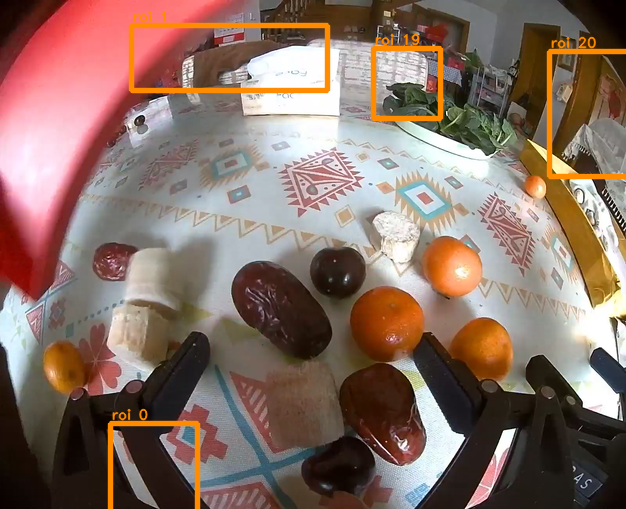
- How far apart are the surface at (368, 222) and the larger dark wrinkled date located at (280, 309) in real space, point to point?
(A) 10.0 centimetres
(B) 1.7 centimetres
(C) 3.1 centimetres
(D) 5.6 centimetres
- (A) 10.0 centimetres
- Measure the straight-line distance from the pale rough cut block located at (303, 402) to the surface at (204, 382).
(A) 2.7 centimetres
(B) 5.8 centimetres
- (B) 5.8 centimetres
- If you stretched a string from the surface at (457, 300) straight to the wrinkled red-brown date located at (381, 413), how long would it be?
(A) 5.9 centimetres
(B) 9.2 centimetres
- (B) 9.2 centimetres
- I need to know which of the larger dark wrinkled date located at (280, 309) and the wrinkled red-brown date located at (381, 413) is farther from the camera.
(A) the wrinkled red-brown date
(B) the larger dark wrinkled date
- (B) the larger dark wrinkled date
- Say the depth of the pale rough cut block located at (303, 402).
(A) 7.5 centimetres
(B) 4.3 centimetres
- (A) 7.5 centimetres
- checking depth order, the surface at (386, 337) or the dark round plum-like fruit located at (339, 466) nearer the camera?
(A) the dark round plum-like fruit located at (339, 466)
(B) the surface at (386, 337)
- (A) the dark round plum-like fruit located at (339, 466)
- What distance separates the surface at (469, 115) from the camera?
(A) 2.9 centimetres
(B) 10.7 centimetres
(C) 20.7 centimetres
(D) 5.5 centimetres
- (C) 20.7 centimetres
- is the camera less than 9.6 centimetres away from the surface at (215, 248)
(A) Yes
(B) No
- (B) No
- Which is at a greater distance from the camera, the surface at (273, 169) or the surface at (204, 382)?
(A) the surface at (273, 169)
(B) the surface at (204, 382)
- (A) the surface at (273, 169)
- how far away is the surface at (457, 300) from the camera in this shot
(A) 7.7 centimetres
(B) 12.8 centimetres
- (B) 12.8 centimetres
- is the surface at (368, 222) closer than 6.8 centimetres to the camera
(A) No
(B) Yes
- (A) No
